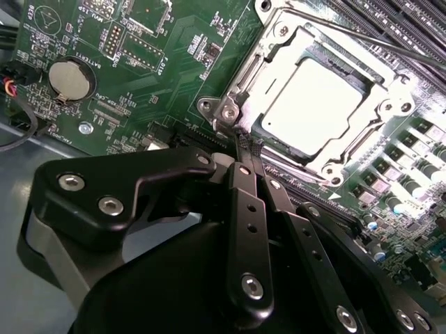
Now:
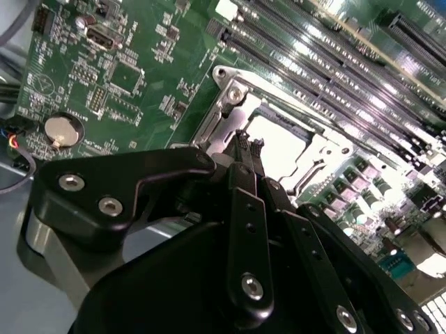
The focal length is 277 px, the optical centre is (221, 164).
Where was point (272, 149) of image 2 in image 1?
[320, 104]
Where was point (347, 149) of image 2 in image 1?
[408, 106]
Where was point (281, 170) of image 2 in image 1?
[330, 130]
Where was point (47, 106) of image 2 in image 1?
[51, 50]
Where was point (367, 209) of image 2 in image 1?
[425, 180]
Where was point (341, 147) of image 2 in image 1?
[403, 101]
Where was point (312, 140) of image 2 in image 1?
[370, 91]
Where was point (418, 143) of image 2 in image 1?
out of view
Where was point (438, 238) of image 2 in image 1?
out of view
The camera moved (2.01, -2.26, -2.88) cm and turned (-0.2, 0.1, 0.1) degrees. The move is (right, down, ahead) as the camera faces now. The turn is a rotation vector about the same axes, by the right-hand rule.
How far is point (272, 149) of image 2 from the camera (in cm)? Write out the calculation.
Same point in image 1: (320, 104)
Lens distortion: small
With the camera's turn undone = (320, 104) rotated by (0.2, -0.1, -0.1) degrees = (319, 103)
Parallax in x = 319 - 272 = 47 px
Pixels from centre = 319 - 221 = 98 px
Depth = (focal length × move right - pixels from centre × move ahead) / parallax = (277 × 2.01 - 98 × (-2.88)) / 47 = (556.77 - (-282.24)) / 47 = 839.01 / 47 = 17.9 cm
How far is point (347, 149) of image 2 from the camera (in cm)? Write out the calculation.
Same point in image 1: (408, 106)
Lens distortion: small
With the camera's turn undone = (408, 106) rotated by (0.2, -0.1, -0.1) degrees = (407, 105)
Parallax in x = 407 - 347 = 60 px
Pixels from centre = 407 - 221 = 186 px
Depth = (focal length × move right - pixels from centre × move ahead) / parallax = (277 × 2.01 - 186 × (-2.88)) / 60 = (556.77 - (-535.68)) / 60 = 1092.45 / 60 = 18.2 cm
